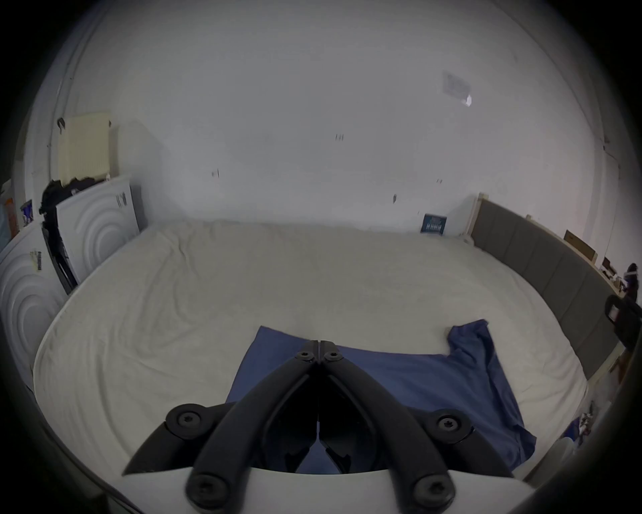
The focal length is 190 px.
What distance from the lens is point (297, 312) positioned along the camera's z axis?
43.5cm

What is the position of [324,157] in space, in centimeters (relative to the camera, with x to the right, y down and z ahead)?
(1.8, -50.2, 86.3)

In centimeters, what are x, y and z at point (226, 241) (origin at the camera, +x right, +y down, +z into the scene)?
(-39.0, -6.8, 71.9)

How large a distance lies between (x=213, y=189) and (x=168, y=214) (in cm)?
40.1

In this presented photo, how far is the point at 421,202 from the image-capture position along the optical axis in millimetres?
988

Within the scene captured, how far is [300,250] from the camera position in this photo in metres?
0.708

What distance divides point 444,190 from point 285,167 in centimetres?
92.7

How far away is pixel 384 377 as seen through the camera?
300 millimetres

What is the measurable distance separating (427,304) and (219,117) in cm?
121.5

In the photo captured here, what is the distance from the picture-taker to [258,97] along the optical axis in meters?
0.686

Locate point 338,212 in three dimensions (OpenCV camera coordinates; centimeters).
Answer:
(9.5, -24.7, 100.8)

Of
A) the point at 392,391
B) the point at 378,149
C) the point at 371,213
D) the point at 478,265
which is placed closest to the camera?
the point at 392,391

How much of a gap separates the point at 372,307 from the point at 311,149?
0.781 m

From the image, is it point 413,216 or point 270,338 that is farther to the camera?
point 413,216

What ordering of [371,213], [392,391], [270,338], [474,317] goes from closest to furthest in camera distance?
[392,391] < [270,338] < [474,317] < [371,213]

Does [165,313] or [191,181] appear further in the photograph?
[191,181]

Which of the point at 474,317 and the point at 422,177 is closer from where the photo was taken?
the point at 474,317

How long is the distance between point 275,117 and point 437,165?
917 millimetres

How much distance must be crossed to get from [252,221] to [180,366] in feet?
2.826

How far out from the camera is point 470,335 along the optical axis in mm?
346

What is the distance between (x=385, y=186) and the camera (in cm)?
94.4

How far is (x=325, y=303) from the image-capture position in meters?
0.469

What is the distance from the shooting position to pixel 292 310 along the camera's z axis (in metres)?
0.440
